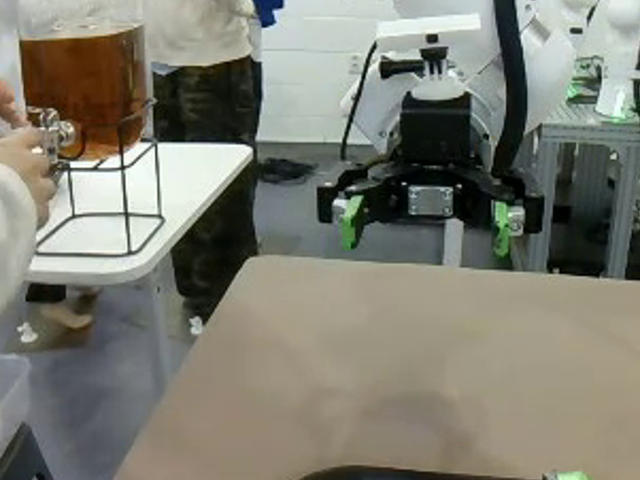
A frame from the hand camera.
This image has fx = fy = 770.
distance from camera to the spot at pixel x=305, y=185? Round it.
It's about 3.97 m away.
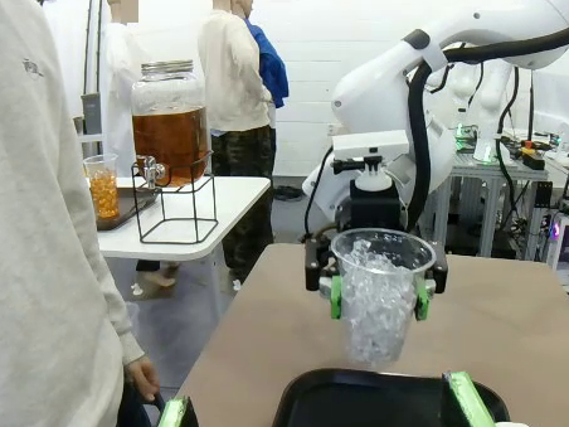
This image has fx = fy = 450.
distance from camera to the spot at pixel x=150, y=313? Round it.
It's about 2.26 m away.
